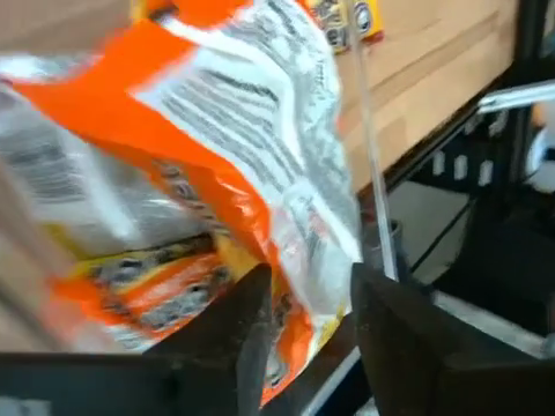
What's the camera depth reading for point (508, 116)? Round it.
24 inches
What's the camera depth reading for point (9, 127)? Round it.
5 inches
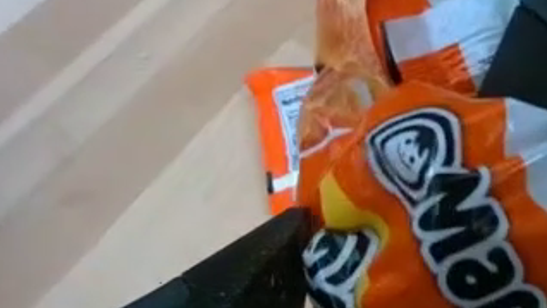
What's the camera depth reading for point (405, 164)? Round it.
3 inches
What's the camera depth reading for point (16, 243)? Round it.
13 inches
